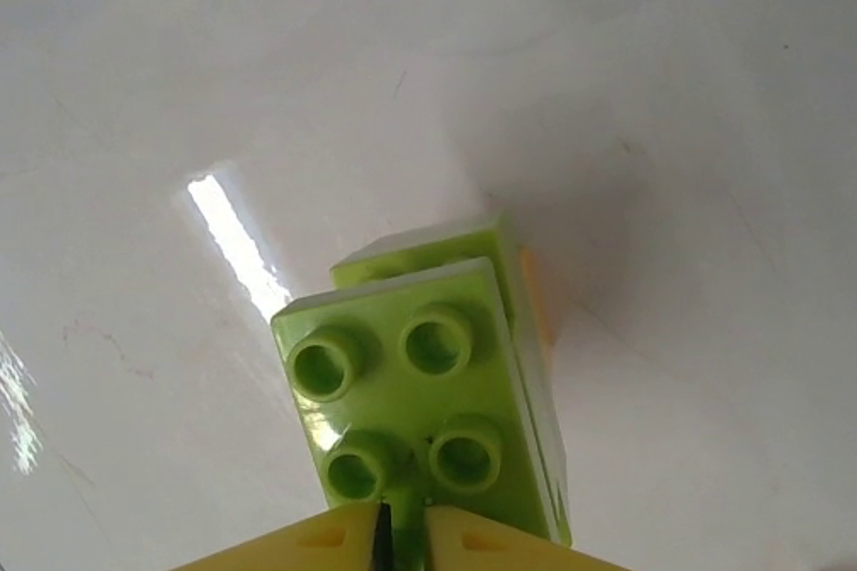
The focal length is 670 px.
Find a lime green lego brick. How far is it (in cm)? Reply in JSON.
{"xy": [398, 366], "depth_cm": 9.1}
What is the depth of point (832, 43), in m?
0.163
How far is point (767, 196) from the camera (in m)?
0.175
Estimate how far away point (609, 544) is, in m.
0.207
